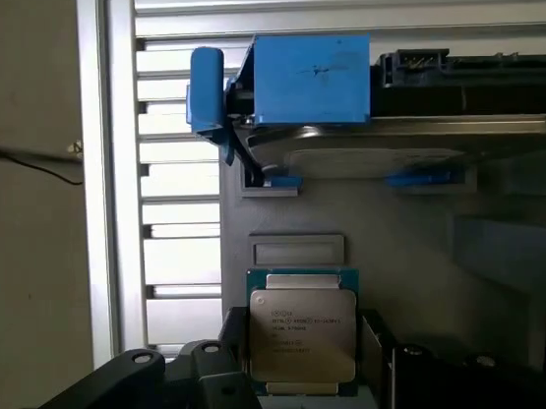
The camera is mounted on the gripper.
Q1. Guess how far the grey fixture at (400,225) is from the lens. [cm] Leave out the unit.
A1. 23.8

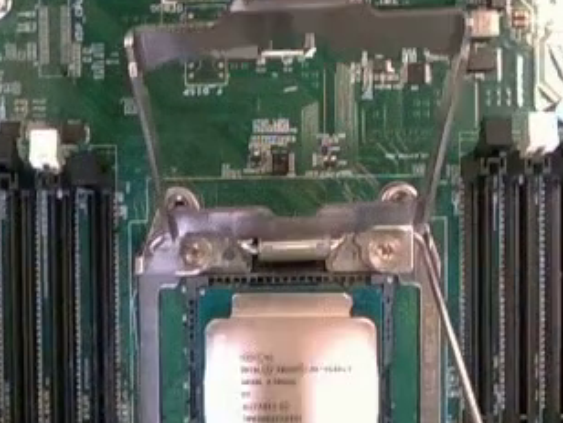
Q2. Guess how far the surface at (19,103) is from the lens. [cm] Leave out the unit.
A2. 18.3

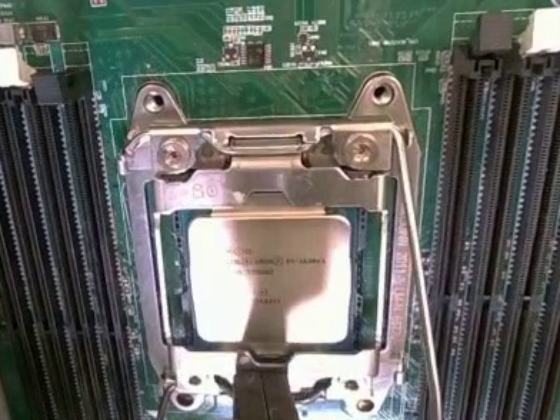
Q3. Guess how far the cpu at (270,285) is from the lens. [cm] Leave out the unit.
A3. 15.2

